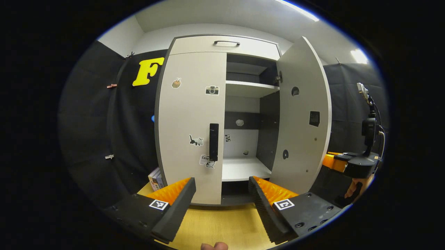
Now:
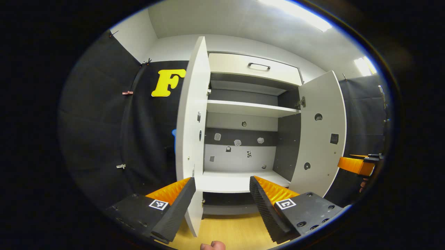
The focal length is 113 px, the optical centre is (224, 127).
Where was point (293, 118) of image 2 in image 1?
[272, 97]
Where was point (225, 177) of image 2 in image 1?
hidden
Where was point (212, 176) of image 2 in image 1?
hidden
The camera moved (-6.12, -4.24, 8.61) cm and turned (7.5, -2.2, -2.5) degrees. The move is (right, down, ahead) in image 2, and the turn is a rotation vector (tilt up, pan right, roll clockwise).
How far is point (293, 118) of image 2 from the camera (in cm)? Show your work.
In image 1: (272, 97)
Lens distortion: too large to triangulate
Estimated depth ≈ 53.5 cm
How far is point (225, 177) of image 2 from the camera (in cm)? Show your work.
In image 1: hidden, so can't triangulate
Estimated depth ≈ 61.3 cm
